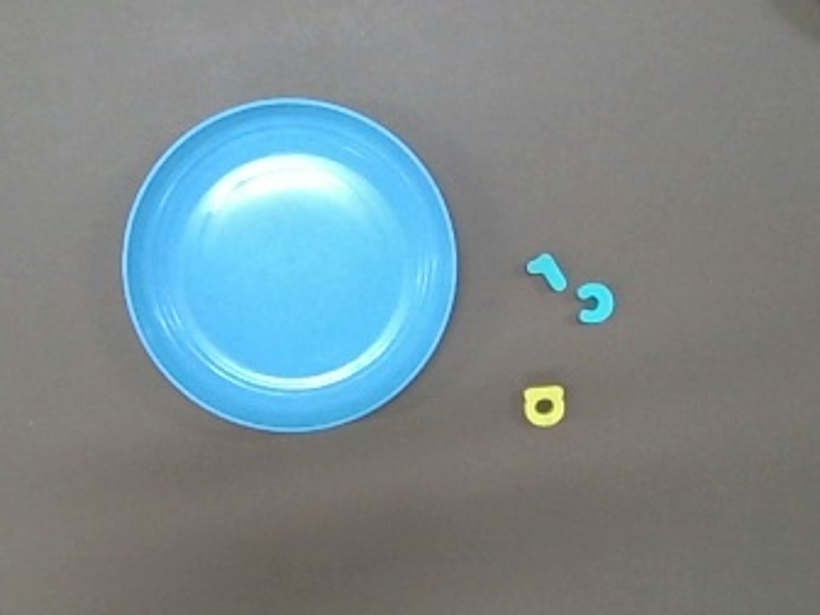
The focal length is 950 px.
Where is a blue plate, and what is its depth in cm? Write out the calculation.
Location: (291, 250)
Opposite edges: (123, 266), (455, 266)
Size in pixels = 455 - 123 = 332 px
Physical size ~ 19.6 cm
Depth = focal length * physical size / size in pixels = 950 * 19.6 / 332 = 56.1 cm
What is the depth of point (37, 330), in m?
0.587
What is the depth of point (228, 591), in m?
0.608
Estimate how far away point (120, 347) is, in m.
0.588
